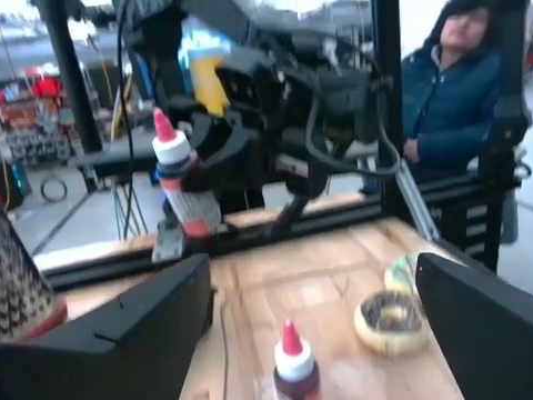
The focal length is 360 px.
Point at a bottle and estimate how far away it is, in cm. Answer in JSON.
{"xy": [295, 376], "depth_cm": 25.4}
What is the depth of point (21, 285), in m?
0.45
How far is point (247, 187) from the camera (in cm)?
34.1
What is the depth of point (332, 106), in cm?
36.2
